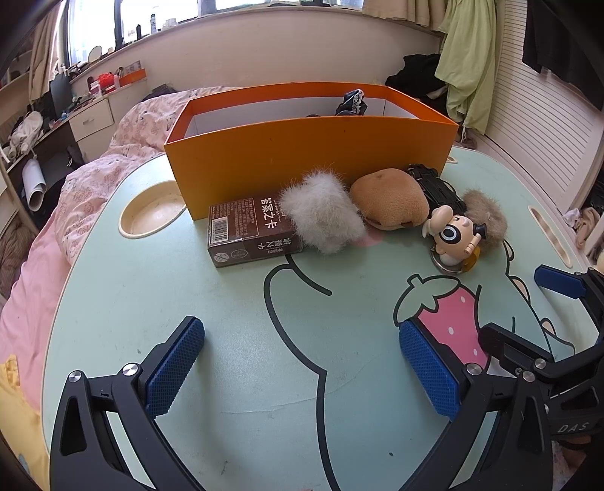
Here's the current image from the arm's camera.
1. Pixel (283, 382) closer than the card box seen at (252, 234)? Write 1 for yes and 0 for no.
1
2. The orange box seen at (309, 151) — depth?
The z-distance from the camera to the orange box seen at (309, 151) is 145 mm.
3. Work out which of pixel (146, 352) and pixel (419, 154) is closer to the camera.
Of pixel (146, 352) and pixel (419, 154), the shallower in depth is pixel (146, 352).
